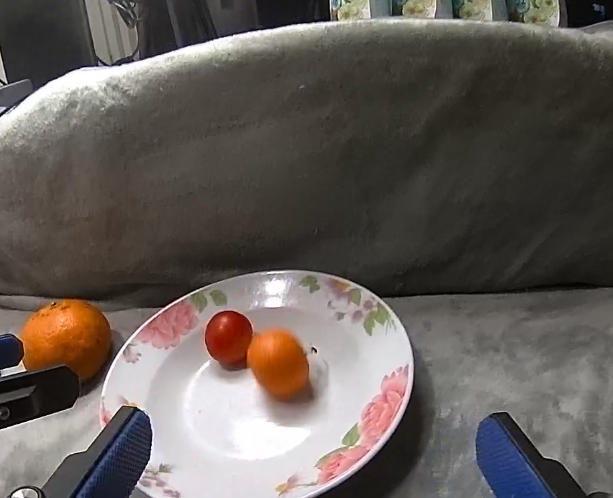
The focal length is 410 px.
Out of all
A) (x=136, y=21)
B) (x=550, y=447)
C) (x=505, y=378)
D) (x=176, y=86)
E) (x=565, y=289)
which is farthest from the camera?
(x=136, y=21)

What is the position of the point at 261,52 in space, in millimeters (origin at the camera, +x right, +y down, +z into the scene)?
(-27, -121, 231)

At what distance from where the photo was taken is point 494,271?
0.273 m

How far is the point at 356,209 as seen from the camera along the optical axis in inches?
10.74

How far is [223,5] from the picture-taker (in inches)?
56.77

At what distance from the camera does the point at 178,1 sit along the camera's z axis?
0.312m

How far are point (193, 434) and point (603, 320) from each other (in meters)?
0.281

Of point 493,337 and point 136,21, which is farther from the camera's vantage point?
point 136,21

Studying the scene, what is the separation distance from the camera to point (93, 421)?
22.9 cm

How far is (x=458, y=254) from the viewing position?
0.896 feet

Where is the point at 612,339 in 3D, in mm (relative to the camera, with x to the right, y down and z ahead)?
(206, 54, 215)

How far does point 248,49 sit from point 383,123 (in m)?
0.095

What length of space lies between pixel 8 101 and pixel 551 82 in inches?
20.42

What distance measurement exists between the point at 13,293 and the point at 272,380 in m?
0.350

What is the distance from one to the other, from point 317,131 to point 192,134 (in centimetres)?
8.1

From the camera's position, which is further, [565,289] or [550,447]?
[565,289]

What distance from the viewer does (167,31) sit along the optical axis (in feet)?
1.147

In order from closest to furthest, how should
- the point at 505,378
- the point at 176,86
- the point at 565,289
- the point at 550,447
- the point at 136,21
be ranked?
the point at 550,447 → the point at 505,378 → the point at 176,86 → the point at 565,289 → the point at 136,21

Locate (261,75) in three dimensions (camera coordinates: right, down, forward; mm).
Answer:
(-27, -106, 235)

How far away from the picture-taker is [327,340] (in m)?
0.252

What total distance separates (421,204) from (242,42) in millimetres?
156

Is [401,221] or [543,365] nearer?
[543,365]

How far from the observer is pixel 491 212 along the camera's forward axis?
25.5 centimetres
